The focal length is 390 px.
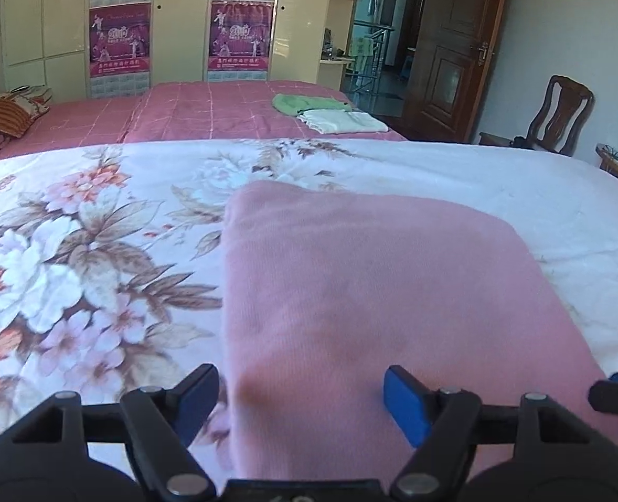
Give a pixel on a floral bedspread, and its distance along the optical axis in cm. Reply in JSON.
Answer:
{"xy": [26, 250], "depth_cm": 26.9}

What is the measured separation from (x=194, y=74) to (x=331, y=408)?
2467 millimetres

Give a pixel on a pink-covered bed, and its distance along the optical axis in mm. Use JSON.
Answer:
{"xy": [210, 108], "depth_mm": 1402}

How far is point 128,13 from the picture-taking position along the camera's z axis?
1829 mm

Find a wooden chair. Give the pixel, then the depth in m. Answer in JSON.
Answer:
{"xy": [561, 114], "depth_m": 1.973}

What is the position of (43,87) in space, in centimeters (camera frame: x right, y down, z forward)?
(-160.7, -104.1, 183.3)

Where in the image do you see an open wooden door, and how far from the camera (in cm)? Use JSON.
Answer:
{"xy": [461, 30], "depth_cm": 256.2}

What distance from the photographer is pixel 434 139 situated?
3054 millimetres

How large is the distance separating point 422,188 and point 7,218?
0.441m

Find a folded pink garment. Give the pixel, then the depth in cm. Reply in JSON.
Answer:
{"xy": [367, 302], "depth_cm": 21.2}

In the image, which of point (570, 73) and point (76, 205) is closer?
point (76, 205)

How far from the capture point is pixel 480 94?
2.566 m

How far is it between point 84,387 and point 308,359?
0.126m

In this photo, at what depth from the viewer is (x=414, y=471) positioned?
6.1 cm

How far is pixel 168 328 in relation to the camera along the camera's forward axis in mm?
226

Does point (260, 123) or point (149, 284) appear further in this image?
point (260, 123)

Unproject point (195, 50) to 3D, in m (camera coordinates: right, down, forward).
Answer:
(-0.688, -1.245, 2.110)

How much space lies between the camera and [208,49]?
213.2cm

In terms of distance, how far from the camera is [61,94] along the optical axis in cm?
195.3

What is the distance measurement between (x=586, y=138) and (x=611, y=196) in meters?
1.819

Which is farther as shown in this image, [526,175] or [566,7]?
[566,7]

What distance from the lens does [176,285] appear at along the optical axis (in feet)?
0.847
